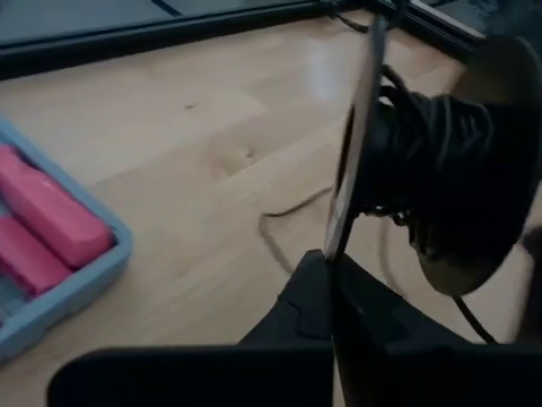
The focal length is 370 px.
To line up with the gripper, the black two-disc spool at pixel (465,214) should be shifted sideways, as seen in the image, to the left.
The disc at pixel (503,79) is the target; the vertical direction the black two-disc spool at pixel (465,214) needs to travel in the image is up.
Horizontal centring requires the disc at pixel (503,79) to move toward the left.
